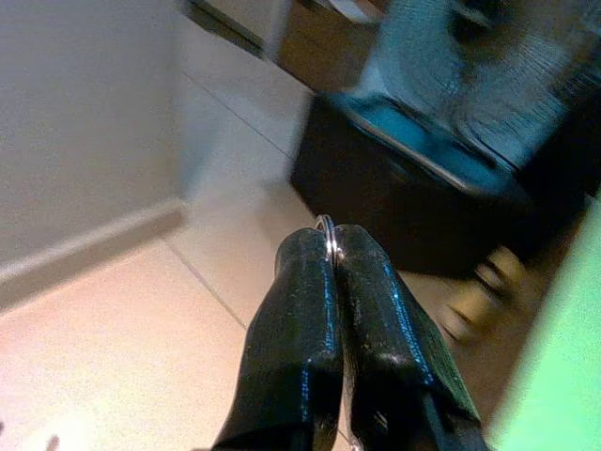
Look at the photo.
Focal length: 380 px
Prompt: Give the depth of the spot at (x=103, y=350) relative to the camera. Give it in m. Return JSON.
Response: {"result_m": 0.724}

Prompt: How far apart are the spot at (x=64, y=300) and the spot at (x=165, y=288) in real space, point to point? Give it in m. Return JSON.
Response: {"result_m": 0.197}

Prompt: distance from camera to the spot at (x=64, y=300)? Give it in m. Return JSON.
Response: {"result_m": 0.773}

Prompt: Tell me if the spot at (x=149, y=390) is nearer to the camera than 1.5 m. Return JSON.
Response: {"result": true}

